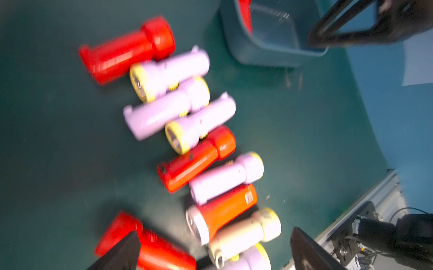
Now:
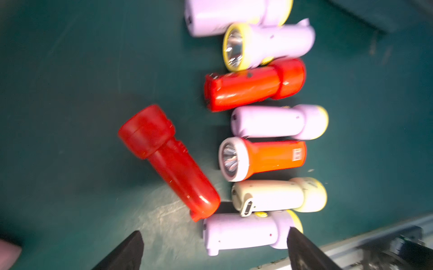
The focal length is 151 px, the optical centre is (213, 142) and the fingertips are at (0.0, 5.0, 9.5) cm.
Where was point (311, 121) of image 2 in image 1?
[250, 168]
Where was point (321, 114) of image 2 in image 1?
[255, 160]
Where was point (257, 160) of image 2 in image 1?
[217, 218]
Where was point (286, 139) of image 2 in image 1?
[239, 184]
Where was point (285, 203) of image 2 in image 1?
[250, 241]
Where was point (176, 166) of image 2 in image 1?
[151, 256]
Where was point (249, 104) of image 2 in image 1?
[198, 174]
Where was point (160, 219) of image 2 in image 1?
out of view
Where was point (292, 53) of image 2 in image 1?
[221, 121]
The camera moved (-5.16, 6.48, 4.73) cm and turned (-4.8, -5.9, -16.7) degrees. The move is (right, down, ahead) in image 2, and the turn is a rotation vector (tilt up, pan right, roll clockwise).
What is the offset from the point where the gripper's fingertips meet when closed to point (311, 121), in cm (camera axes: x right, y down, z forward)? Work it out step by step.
Same point in image 1: (250, 168)
Lens distortion: small
Without the rotation = (250, 168) rotated by (4.8, 5.9, 16.7) degrees = (259, 168)
Shift in x = 259 - 311 = -52 px
Pixels from centre = 259 - 213 = 46 px
Depth = (focal length · move right - pixels from centre · move ahead) / shift = (151 · (-5.16) - 46 · 4.73) / (-52) = (-779.16 - 217.58) / (-52) = -996.74 / (-52) = 19.2 cm
Right of the camera ≈ 12.4 cm
Down from the camera ≈ -2.5 cm
From the fingertips = (right, down, depth) - fingertips = (12.4, -2.5, 19.2) - (0.0, 5.0, 9.5) = (12.4, -7.5, 9.7) cm
If I closed now, would that point be between the fingertips? no
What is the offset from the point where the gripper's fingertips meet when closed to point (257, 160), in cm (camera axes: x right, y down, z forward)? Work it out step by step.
Same point in image 1: (217, 218)
Lens distortion: small
Without the rotation = (217, 218) rotated by (4.8, 5.9, 16.7) degrees = (212, 203)
Shift in x = 212 - 257 = -45 px
Pixels from centre = 212 - 213 = -1 px
Depth = (focal length · move right - pixels from centre · move ahead) / shift = (151 · (-5.16) - (-1) · 4.73) / (-45) = (-779.16 - (-4.73)) / (-45) = -774.43 / (-45) = 17.2 cm
Right of the camera = (x - centre x) · depth / focal length = (257 - 213) · 17.2 / 151 = 5.0 cm
Down from the camera = (y - centre y) · depth / focal length = (160 - 142) · 17.2 / 151 = 2.1 cm
From the fingertips = (right, down, depth) - fingertips = (5.0, 2.1, 17.2) - (0.0, 5.0, 9.5) = (5.0, -2.9, 7.7) cm
If I closed now, would that point be between the fingertips? no
